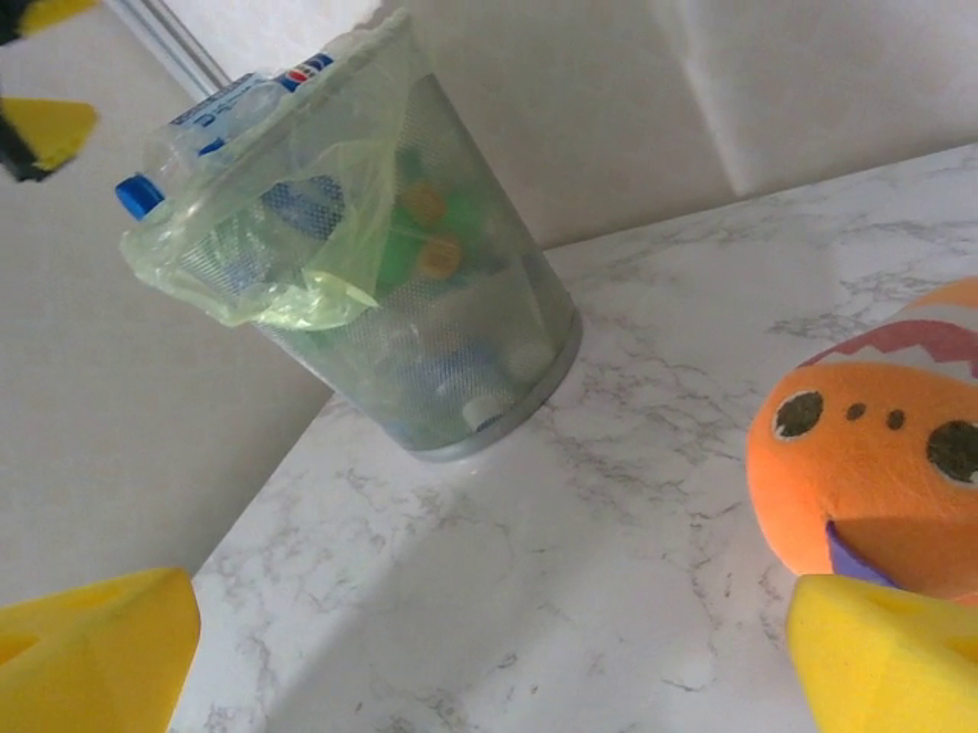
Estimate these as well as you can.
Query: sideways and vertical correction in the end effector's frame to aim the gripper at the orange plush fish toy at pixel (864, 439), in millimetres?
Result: right 131 mm / down 38 mm
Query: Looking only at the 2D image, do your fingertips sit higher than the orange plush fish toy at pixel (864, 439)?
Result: no
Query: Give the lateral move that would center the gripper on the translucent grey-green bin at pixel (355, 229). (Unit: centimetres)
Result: left 8.5 cm
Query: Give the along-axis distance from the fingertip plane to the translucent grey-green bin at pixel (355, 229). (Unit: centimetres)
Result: 29.6 cm
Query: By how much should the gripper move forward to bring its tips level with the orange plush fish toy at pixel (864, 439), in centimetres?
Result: 11.4 cm
